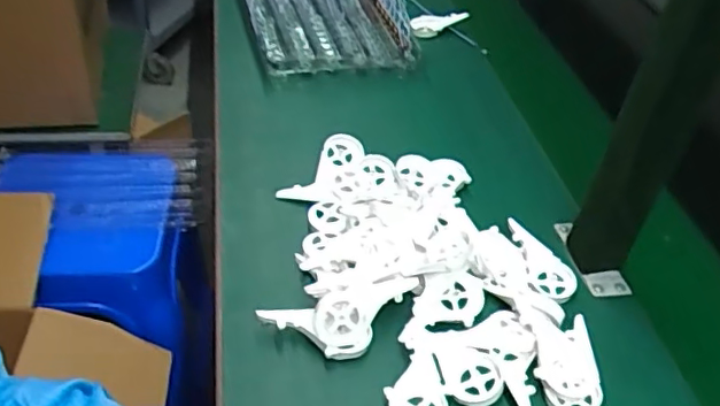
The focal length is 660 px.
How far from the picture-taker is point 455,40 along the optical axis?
3.166 ft

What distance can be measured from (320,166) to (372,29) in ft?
1.07

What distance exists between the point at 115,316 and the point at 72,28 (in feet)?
1.44

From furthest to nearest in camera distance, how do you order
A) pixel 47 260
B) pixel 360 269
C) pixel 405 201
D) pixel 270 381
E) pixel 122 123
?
1. pixel 122 123
2. pixel 47 260
3. pixel 405 201
4. pixel 360 269
5. pixel 270 381

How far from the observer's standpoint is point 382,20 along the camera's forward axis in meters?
0.95

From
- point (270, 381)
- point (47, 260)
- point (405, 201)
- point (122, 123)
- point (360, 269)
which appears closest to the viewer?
point (270, 381)

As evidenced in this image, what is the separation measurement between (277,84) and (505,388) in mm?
491

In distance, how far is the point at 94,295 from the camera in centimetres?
95.6

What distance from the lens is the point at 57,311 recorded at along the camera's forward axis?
0.92 metres

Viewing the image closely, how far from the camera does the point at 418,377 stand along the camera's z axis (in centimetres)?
52.4

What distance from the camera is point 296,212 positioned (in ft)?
2.18

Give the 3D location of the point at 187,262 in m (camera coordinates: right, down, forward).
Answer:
(-0.260, 0.090, 1.005)

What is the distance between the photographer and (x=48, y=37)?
1012 millimetres

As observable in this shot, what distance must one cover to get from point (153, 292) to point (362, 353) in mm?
538

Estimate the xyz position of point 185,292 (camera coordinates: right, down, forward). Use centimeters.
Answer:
(-26.2, 13.5, 99.9)

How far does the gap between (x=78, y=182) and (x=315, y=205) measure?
0.57 metres

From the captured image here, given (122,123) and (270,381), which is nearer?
(270,381)

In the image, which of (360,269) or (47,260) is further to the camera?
(47,260)

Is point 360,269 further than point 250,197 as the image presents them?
No

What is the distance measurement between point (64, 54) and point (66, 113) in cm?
10.8

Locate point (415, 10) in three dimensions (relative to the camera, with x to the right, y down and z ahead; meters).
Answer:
(0.085, -0.296, 1.015)

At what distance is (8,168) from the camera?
3.532 ft

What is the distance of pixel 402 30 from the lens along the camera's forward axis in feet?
3.14
